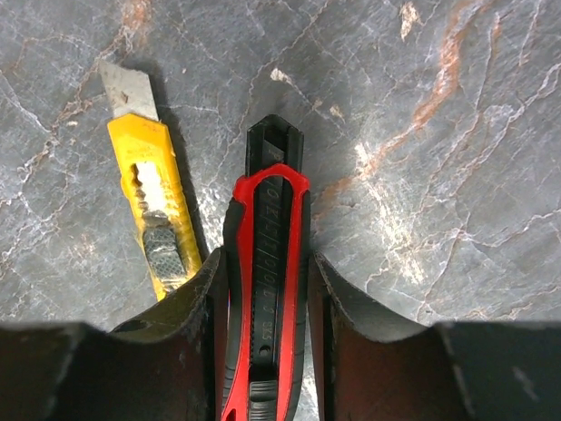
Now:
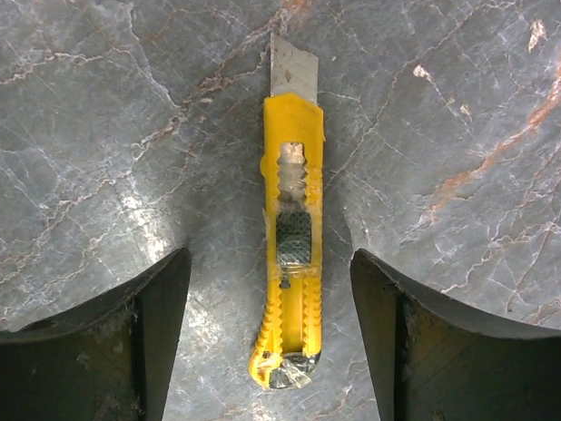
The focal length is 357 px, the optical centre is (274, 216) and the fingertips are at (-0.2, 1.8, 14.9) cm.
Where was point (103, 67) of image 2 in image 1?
out of view
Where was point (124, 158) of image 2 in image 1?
[14, 181]
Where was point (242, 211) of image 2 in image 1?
[125, 225]
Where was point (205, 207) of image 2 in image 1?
[91, 222]
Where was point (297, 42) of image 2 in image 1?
[144, 58]
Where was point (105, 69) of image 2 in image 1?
out of view
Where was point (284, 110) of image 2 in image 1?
[127, 131]
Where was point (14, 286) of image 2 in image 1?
out of view
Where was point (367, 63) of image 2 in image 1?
[219, 72]
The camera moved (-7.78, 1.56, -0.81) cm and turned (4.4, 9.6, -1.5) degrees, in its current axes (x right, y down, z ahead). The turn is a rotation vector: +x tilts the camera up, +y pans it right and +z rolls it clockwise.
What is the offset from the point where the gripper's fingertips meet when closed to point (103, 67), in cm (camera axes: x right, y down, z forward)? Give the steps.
Same point in image 1: out of view, so can't triangulate
Depth by eye: about 13.3 cm
Right of the camera = (x - centre x) * depth / focal length = (103 - 274) * 13.3 / 357 = -6.4 cm
Down from the camera = (y - centre y) * depth / focal length = (67 - 216) * 13.3 / 357 = -5.6 cm
From the fingertips = (right, down, depth) - fingertips = (-6.4, -5.6, 13.3) - (-0.2, 1.8, 14.9) = (-6.2, -7.4, -1.6) cm
If I closed now, would that point be between the fingertips? no
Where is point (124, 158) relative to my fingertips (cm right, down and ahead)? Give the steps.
Same point in image 1: (14, 181)
Lens distortion: small
Without the rotation = (14, 181) rotated by (-4.4, -9.6, 1.5) degrees = (-88, 197)
Disparity in x = -88 - 124 = -212 px
Pixels from centre = -88 - 274 = -362 px
Depth = (focal length * move right - pixels from centre * move ahead) / disparity = (357 * (-7.78) - (-362) * (-0.81)) / (-212) = (-2777.46 - 293.22) / (-212) = -3070.68 / (-212) = 14.5 cm
Right of the camera = (x - centre x) * depth / focal length = (124 - 274) * 14.5 / 357 = -6.1 cm
Down from the camera = (y - centre y) * depth / focal length = (158 - 216) * 14.5 / 357 = -2.4 cm
From the fingertips = (right, down, depth) - fingertips = (-6.1, -2.4, 14.5) - (-0.2, 1.8, 14.9) = (-5.9, -4.2, -0.4) cm
If I closed now, would that point be between the fingertips? no
